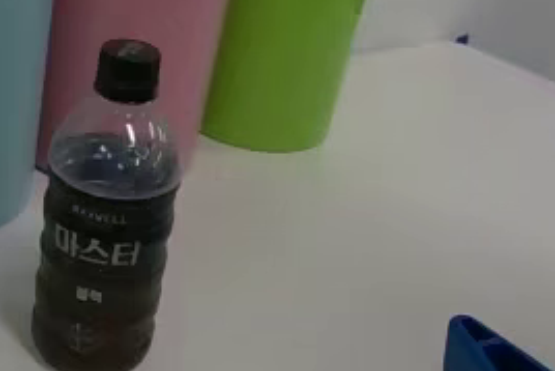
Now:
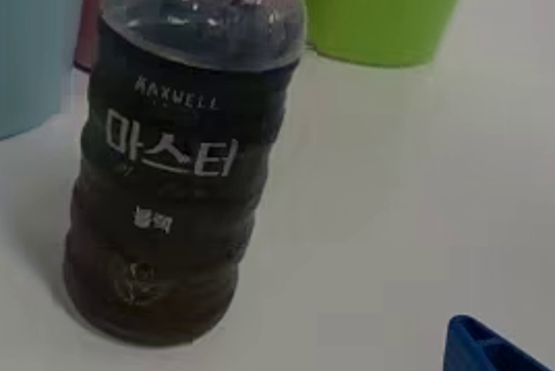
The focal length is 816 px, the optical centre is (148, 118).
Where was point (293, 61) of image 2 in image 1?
[173, 187]
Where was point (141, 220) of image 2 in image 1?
[81, 295]
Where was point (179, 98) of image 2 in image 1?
[99, 217]
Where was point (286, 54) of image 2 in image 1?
[167, 185]
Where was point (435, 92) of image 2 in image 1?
[321, 171]
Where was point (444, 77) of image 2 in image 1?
[329, 158]
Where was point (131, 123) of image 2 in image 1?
[70, 232]
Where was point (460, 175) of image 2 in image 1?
[331, 240]
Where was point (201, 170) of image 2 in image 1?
[117, 262]
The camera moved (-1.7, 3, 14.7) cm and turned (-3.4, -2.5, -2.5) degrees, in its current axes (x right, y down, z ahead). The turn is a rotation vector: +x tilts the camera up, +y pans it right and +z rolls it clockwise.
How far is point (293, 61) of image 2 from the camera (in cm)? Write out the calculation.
Match in image 1: (173, 187)
Lens distortion: small
Without the rotation = (173, 187) rotated by (3.4, 2.5, 2.5) degrees = (207, 140)
Parallax in x = 207 - 293 = -86 px
Pixels from centre = 207 - 148 = 59 px
Depth = (focal length · move right - pixels from centre · move ahead) / parallax = (816 · (-1.7) - 59 · 14.7) / (-86) = (-1387.2 - 867.3) / (-86) = -2254.5 / (-86) = 26.2 cm
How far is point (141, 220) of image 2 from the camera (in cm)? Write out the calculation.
Match in image 1: (81, 295)
Lens distortion: small
Without the rotation = (81, 295) rotated by (3.4, 2.5, 2.5) degrees = (111, 242)
Parallax in x = 111 - 141 = -30 px
Pixels from centre = 111 - 148 = -37 px
Depth = (focal length · move right - pixels from centre · move ahead) / parallax = (816 · (-1.7) - (-37) · 14.7) / (-30) = (-1387.2 - (-543.9)) / (-30) = -843.3 / (-30) = 28.1 cm
